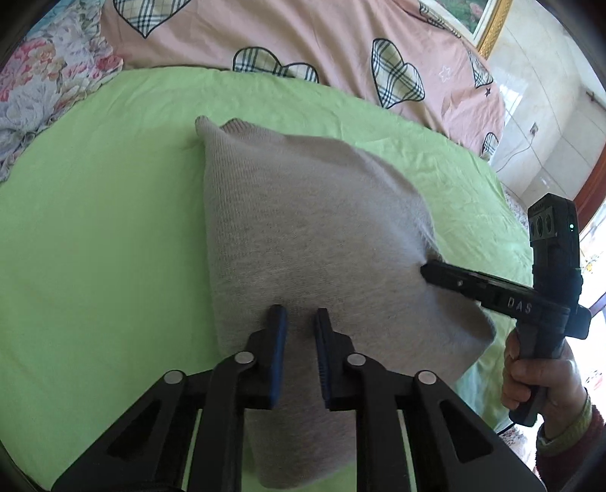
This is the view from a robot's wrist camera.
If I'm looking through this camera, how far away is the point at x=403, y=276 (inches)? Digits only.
6.3

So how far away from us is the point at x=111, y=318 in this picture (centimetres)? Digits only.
10.5

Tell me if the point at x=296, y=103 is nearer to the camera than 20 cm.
No

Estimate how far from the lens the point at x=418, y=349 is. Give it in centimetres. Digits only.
14.3

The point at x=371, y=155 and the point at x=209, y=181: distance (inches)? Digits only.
8.2

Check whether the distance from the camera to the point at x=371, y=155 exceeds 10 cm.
Yes

